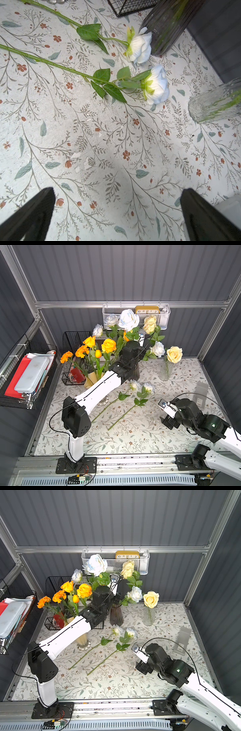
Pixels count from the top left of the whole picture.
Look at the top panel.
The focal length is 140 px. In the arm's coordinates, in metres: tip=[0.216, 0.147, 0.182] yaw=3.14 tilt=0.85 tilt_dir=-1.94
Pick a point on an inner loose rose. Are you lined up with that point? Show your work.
Inner loose rose: at (140, 47)
Going straight down, the gripper lands at: (84, 176)
Offset right in the image: about 0.092 m
Offset up in the image: about 0.249 m
Image right, in the arm's axes = (cos(yaw), sin(yaw)) = (cos(3.14), sin(3.14)) = (-1.000, 0.002)
Image up, in the arm's axes = (-sin(yaw), cos(yaw)) = (-0.002, -1.000)
Move = offset right * image right + offset up * image up = 0.092 * (-1.000, 0.002) + 0.249 * (-0.002, -1.000) = (-0.092, -0.249) m
New position = tip + move = (0.216, 0.147) + (-0.092, -0.249) = (0.124, -0.102) m
Length of the move = sqrt((-0.092)^2 + (-0.249)^2) = 0.265 m
Lined up (within 0.02 m)? 0.265 >= 0.02, so no
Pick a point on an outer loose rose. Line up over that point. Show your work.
Outer loose rose: at (156, 84)
Going straight down, the gripper lands at: (84, 176)
Offset right in the image: about 0.135 m
Offset up in the image: about 0.177 m
Image right, in the arm's axes = (cos(yaw), sin(yaw)) = (cos(3.14), sin(3.14)) = (-1.000, 0.002)
Image up, in the arm's axes = (-sin(yaw), cos(yaw)) = (-0.002, -1.000)
Move = offset right * image right + offset up * image up = 0.135 * (-1.000, 0.002) + 0.177 * (-0.002, -1.000) = (-0.135, -0.177) m
New position = tip + move = (0.216, 0.147) + (-0.135, -0.177) = (0.081, -0.030) m
Length of the move = sqrt((-0.135)^2 + (-0.177)^2) = 0.223 m
Lined up to begin with (within 0.02 m)? 0.223 >= 0.02, so no
